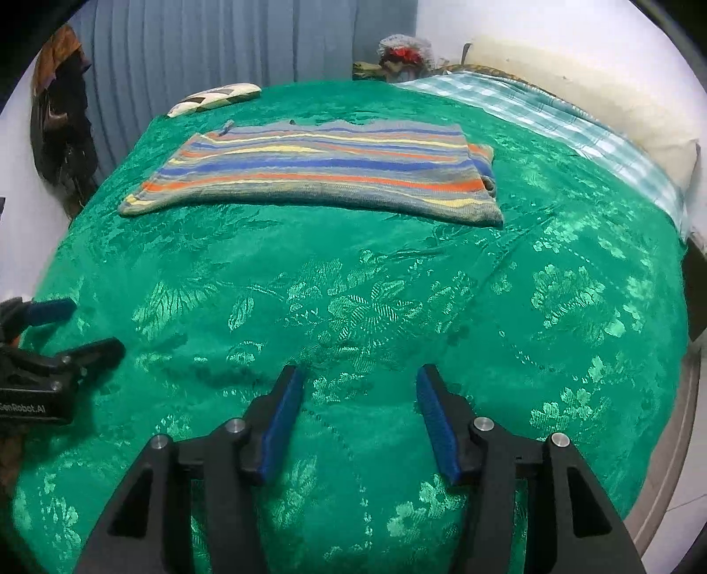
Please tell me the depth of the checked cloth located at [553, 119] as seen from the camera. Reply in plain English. The checked cloth located at [553, 119] lies at roughly 758 mm from the camera.
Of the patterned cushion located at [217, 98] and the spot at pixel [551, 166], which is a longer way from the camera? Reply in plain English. Of the pair the patterned cushion located at [217, 98] and the spot at pixel [551, 166], the one farther out is the patterned cushion located at [217, 98].
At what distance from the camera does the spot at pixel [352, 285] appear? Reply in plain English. From the lens, the spot at pixel [352, 285] is about 130 mm away.
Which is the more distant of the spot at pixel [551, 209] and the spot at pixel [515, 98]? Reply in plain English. Between the spot at pixel [551, 209] and the spot at pixel [515, 98], the more distant from the lens is the spot at pixel [515, 98].
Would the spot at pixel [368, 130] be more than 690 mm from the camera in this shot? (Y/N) N
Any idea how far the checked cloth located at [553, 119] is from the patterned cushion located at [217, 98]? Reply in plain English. As the crow flies, the checked cloth located at [553, 119] to the patterned cushion located at [217, 98] is 1374 mm.
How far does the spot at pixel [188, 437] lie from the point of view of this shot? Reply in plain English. From the lens, the spot at pixel [188, 437] is about 78 mm away.
